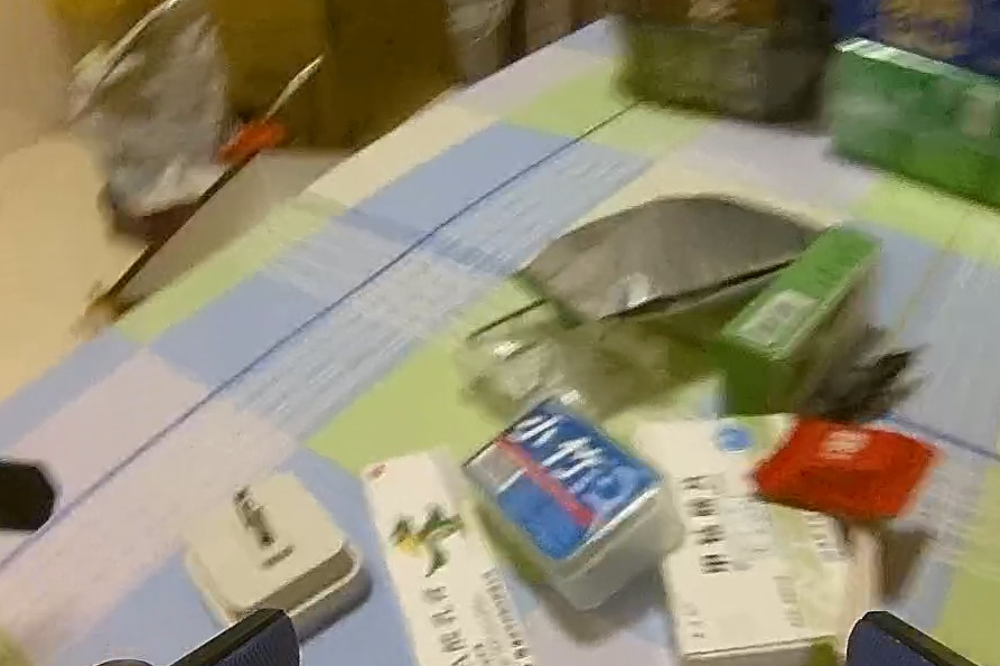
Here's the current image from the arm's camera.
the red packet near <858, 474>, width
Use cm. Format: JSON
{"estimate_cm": 3.7}
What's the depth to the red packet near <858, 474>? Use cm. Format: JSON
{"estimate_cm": 30.9}
